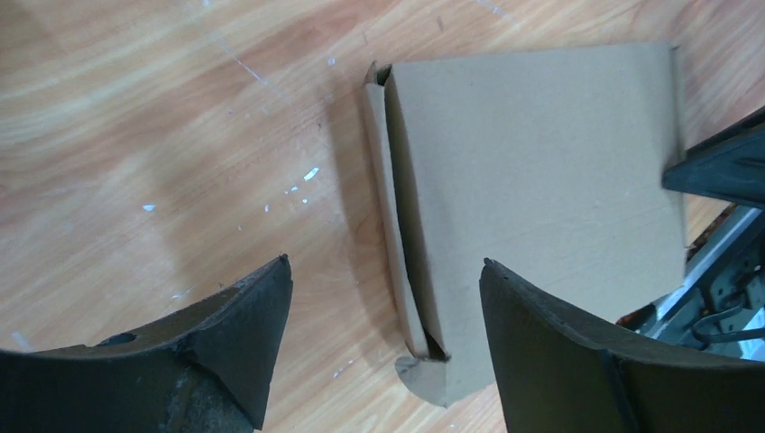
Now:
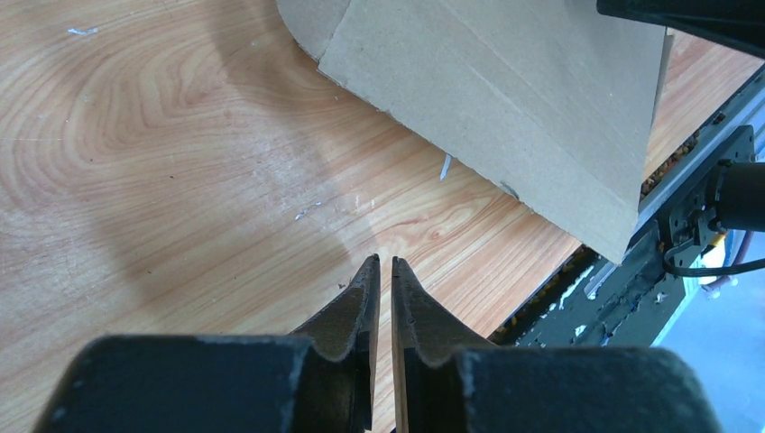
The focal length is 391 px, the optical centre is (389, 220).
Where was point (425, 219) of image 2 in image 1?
hidden
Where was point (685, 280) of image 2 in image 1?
[741, 343]
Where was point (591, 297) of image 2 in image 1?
hidden
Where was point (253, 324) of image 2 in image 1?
out of view
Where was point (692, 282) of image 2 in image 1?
[751, 343]
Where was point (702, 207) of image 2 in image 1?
[755, 267]
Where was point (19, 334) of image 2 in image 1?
out of view
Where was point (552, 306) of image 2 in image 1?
hidden
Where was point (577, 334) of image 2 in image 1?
hidden
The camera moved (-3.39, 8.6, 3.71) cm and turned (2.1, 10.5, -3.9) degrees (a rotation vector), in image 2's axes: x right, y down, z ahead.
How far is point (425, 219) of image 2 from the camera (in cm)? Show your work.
Same point in image 1: hidden, so can't triangulate
Depth by eye ≈ 18.9 cm
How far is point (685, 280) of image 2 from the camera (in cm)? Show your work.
Same point in image 1: (741, 343)
Lens distortion: small
Corrected for the turn = (741, 343) rotated by (-2.1, -10.5, 3.9) degrees = (624, 361)
Shift in y = 361 - 280 = 81 px
Pixels from centre = 361 - 220 = 141 px
Depth = (focal length · move down - pixels from centre · move ahead) / shift = (391 · 8.6 - 141 · 3.71) / 81 = (3362.6 - 523.11) / 81 = 2839.49 / 81 = 35.1 cm
